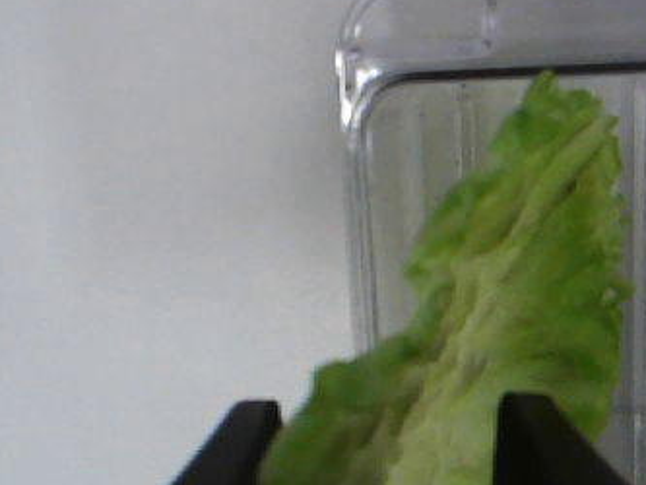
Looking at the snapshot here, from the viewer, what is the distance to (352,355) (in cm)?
18.7

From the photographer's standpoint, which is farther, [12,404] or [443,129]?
[12,404]

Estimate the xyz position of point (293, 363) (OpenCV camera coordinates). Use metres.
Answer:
(-0.006, 0.024, 0.191)

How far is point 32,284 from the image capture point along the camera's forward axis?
19.2cm

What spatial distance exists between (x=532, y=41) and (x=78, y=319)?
4.03 inches

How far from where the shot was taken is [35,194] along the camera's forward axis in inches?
7.36

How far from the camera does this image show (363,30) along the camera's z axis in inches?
6.76

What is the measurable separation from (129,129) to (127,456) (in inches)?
2.66

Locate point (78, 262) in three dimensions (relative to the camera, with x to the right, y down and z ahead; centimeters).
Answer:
(-4.7, 0.4, 19.0)

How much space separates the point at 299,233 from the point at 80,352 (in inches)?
1.99

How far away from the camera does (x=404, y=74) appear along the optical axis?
173mm

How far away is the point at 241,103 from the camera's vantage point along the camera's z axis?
17.8 centimetres

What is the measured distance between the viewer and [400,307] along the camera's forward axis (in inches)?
7.27

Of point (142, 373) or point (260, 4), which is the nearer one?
point (260, 4)

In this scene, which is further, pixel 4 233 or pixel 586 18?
pixel 4 233

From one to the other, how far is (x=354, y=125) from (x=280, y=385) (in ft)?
0.178

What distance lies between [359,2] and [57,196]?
68mm

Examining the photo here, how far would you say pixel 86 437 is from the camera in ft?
0.655

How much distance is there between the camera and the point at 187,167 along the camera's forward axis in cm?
18.2

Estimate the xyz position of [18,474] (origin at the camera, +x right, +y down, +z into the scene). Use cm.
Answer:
(-6.2, 4.7, 20.4)
